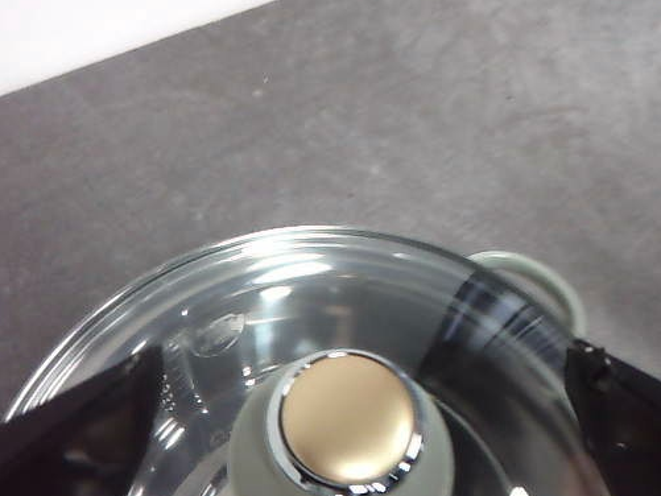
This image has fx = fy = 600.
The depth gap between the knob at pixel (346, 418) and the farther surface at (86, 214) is 29.6 centimeters.
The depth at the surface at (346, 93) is 59.3 centimeters.
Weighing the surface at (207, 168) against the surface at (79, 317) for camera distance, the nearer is the surface at (79, 317).
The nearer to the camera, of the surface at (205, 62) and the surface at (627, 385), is the surface at (627, 385).
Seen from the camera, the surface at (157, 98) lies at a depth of 57.2 centimeters.
